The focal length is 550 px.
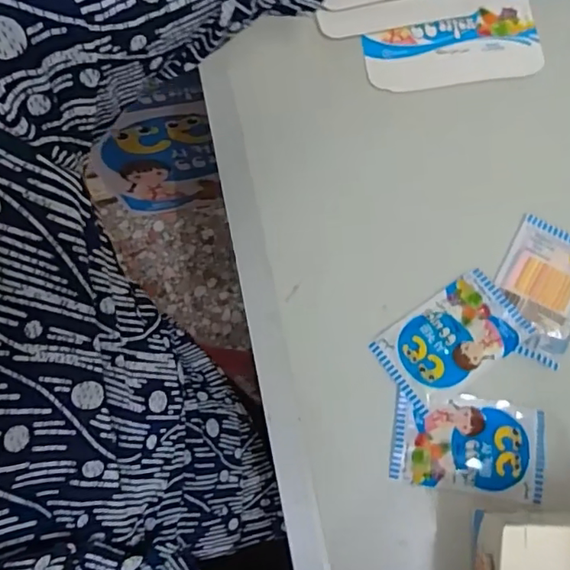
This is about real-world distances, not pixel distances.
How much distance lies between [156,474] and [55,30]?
0.26 metres

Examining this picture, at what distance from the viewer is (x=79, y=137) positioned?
0.26 metres

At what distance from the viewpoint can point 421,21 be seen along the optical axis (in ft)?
1.54

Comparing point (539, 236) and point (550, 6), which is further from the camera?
point (550, 6)

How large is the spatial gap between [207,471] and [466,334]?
226mm

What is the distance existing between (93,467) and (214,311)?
2.576 feet

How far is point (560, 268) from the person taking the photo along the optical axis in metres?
0.41

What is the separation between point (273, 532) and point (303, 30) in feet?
1.43

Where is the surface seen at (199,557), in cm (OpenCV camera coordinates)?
(-6.6, 21.0, 42.1)

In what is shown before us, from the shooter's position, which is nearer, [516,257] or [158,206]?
[516,257]

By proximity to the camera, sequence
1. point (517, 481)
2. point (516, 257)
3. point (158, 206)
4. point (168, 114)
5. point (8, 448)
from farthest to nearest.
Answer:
1. point (158, 206)
2. point (168, 114)
3. point (516, 257)
4. point (517, 481)
5. point (8, 448)

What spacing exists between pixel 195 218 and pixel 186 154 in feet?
0.72

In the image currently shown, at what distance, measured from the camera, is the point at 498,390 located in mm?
395

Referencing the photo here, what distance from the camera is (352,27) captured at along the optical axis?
46.7cm

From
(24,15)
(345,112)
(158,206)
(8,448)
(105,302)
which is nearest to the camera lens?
(24,15)

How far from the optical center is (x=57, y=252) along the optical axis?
24.9 centimetres

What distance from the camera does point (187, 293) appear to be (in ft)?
3.55

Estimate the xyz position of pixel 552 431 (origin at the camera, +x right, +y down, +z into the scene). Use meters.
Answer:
(0.189, 0.104, 0.388)

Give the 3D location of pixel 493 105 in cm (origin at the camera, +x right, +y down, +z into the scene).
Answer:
(17.1, -14.8, 45.0)

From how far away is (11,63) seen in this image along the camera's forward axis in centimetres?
20.8

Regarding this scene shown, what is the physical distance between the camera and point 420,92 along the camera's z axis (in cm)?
45.7

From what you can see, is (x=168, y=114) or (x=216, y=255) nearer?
(x=168, y=114)

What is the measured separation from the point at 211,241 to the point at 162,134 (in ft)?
0.99
